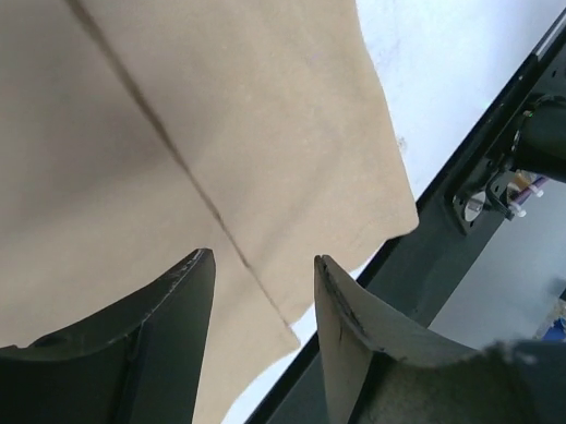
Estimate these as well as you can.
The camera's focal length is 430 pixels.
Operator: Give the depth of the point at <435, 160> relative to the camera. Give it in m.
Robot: Looks like 0.312 m.
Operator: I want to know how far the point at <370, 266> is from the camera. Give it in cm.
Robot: I'd say 32.0 cm.
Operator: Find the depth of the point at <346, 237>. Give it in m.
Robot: Around 0.284 m.
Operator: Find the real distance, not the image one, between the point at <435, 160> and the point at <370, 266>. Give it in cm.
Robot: The distance is about 9.1 cm.
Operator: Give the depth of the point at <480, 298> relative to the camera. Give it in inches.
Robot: Roughly 18.9 in.
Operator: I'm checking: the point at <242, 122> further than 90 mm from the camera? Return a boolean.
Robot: True
